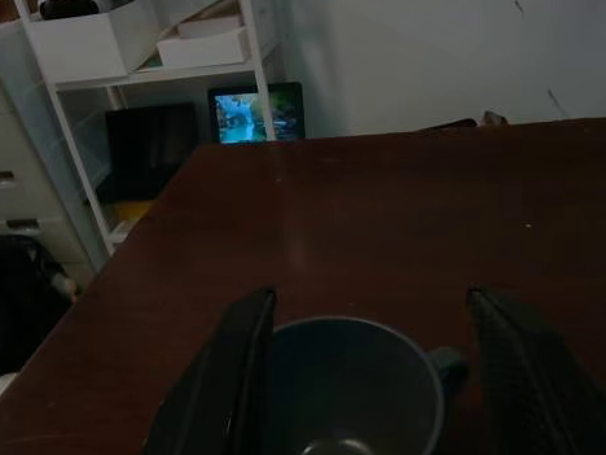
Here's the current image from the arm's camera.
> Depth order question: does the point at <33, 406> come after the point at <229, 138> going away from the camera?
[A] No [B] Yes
[A] No
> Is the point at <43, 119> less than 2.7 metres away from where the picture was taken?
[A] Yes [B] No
[A] Yes
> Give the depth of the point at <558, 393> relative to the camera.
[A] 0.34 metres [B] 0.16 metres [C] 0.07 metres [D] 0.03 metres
[C] 0.07 metres
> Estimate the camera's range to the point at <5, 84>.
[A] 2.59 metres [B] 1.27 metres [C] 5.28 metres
[B] 1.27 metres
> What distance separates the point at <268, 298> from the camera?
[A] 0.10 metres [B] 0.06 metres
[A] 0.10 metres
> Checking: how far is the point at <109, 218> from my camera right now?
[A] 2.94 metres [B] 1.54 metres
[B] 1.54 metres
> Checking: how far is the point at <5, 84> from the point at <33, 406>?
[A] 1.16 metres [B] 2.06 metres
[A] 1.16 metres
